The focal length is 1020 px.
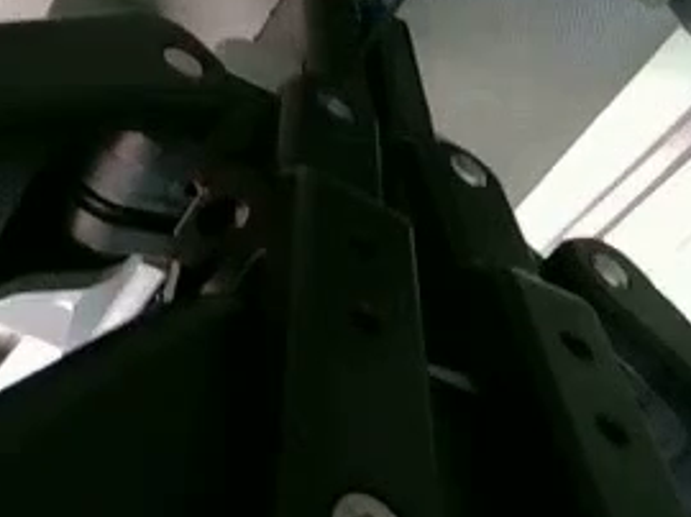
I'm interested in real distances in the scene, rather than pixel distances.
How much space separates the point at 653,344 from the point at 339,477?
6.0 cm

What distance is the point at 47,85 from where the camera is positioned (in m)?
0.099

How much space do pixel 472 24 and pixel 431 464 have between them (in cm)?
10.1

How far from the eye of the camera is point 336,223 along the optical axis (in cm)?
9.7

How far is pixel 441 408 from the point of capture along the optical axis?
0.097 metres

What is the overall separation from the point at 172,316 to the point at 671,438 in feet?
0.196

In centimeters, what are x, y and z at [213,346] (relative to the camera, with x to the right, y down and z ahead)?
(-1.1, 0.7, 8.6)

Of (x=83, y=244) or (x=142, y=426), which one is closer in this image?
(x=142, y=426)

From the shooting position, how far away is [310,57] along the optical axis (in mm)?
135

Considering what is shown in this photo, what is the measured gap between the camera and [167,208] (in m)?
0.114

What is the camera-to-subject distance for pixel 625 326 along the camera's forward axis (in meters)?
0.122

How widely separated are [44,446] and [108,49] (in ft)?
0.176

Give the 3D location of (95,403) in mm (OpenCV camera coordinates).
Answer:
(-18, 11, 75)

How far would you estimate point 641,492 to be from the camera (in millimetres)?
86

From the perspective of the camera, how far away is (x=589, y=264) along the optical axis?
0.129m

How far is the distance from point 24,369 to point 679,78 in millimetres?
144

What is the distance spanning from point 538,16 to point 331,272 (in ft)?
0.294

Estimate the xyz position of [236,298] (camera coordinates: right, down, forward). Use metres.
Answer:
(-0.010, 0.003, 0.093)

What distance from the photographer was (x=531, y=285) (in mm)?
106
